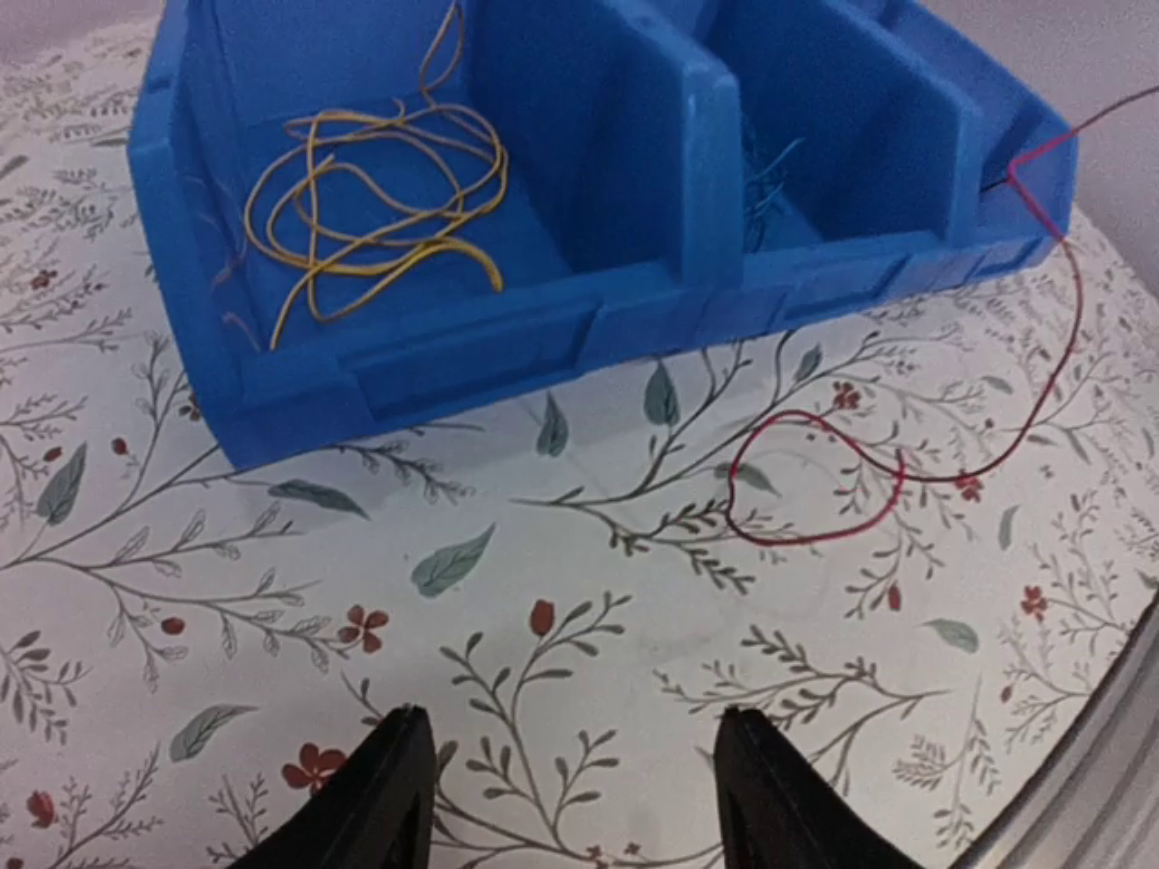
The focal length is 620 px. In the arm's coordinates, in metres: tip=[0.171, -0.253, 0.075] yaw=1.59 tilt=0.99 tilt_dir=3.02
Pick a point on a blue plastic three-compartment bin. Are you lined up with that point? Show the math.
Blue plastic three-compartment bin: at (622, 104)
Spot straight below the gripper: (521, 745)
Gap right in the picture ≈ 0.014 m
Gap up in the picture ≈ 0.176 m
Picture right, in the arm's axes = (cos(yaw), sin(yaw)) = (cos(1.59), sin(1.59)) = (-0.019, 1.000)
Picture up, in the arm's axes = (-sin(yaw), cos(yaw)) = (-1.000, -0.019)
Move = gap right × picture right + gap up × picture up = 0.014 × (-0.019, 1.000) + 0.176 × (-1.000, -0.019) = (-0.176, 0.011) m
Goal = tip + move = (0.171, -0.253) + (-0.176, 0.011) = (-0.005, -0.242) m
Length of the move = √((-0.176)² + 0.011²) = 0.176 m
Lined up (within 0.02 m)? 0.176 ≥ 0.02, so no
